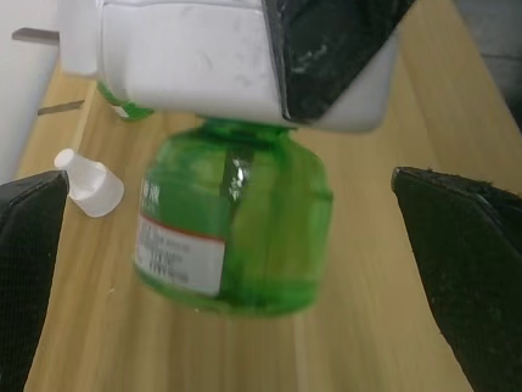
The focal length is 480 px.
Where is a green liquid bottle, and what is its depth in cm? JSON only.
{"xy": [230, 219], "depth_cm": 9.3}
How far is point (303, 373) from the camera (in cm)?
17.3
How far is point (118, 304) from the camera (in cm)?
22.9
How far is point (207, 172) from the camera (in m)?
0.092
